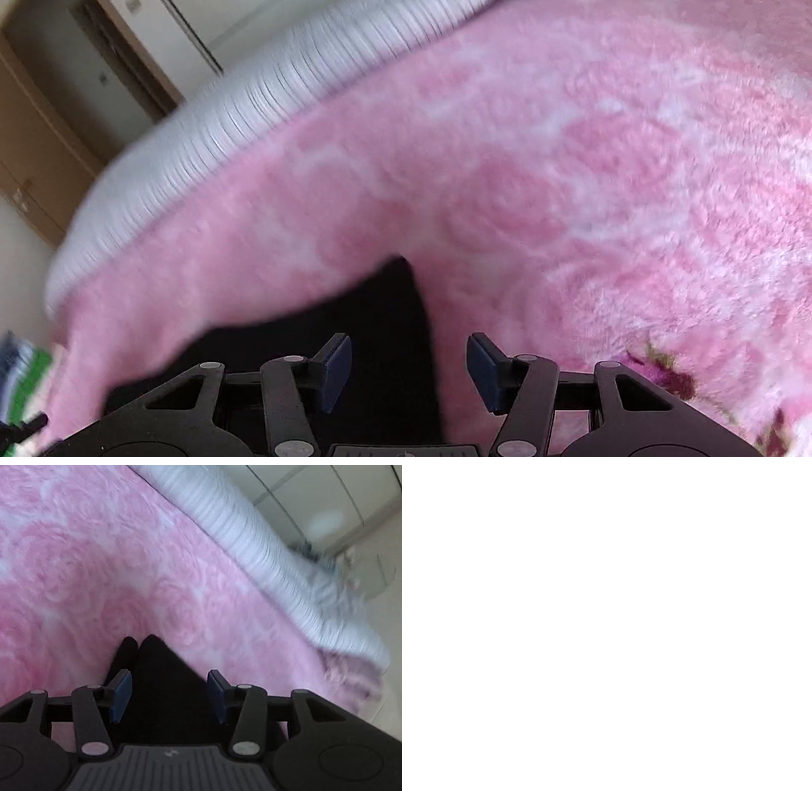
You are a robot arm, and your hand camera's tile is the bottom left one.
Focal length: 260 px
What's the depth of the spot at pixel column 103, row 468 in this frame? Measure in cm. Looks like 43.9 centimetres.
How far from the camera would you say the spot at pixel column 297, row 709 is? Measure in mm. 83 millimetres from the camera.
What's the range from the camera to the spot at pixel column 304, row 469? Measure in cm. Maybe 174.8 centimetres.
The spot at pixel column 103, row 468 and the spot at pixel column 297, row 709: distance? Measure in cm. Straight line: 56.0 centimetres.
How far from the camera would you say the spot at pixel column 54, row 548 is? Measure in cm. I'd estimate 24.5 centimetres.
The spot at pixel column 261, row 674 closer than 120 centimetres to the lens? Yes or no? Yes
